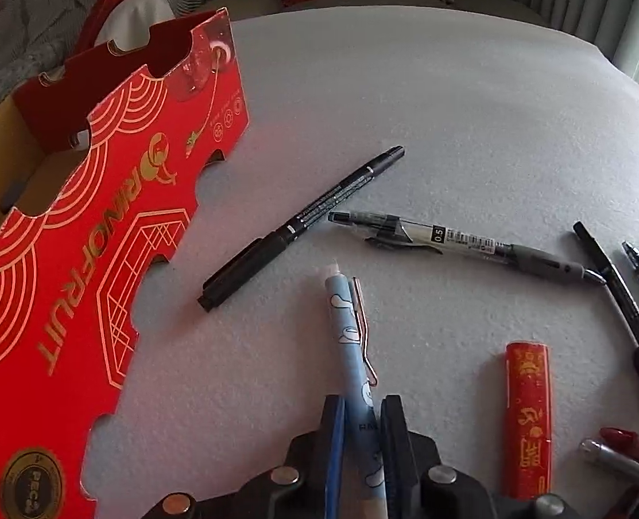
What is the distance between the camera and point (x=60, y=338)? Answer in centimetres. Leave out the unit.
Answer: 9.6
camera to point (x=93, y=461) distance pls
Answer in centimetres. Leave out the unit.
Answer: 11.3
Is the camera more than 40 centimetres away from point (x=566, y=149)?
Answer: No.
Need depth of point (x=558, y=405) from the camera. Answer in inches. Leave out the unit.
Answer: 4.3
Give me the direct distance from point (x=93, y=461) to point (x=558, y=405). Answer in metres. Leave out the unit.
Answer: 0.203
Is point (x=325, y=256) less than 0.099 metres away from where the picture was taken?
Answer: No.
